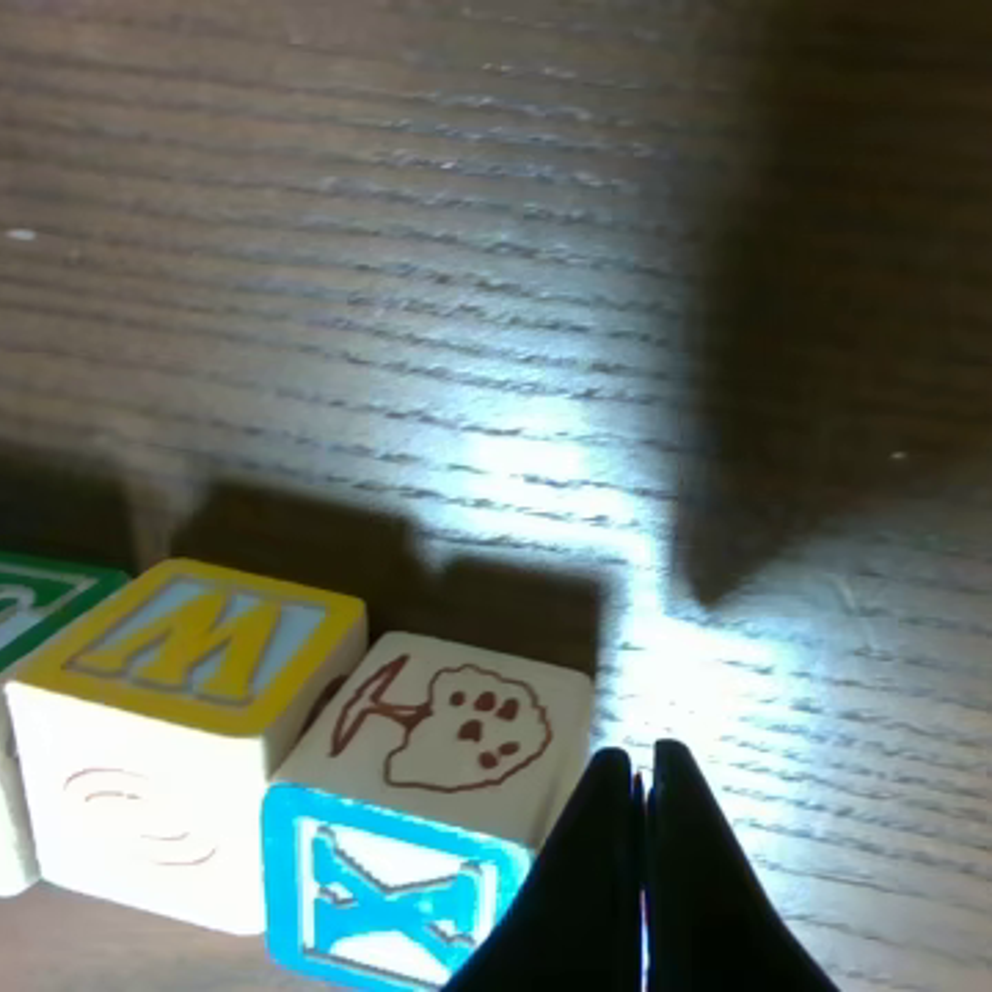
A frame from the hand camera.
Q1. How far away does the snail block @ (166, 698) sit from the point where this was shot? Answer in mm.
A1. It's roughly 97 mm from the lens.

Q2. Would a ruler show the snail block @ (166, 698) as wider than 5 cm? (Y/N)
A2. N.

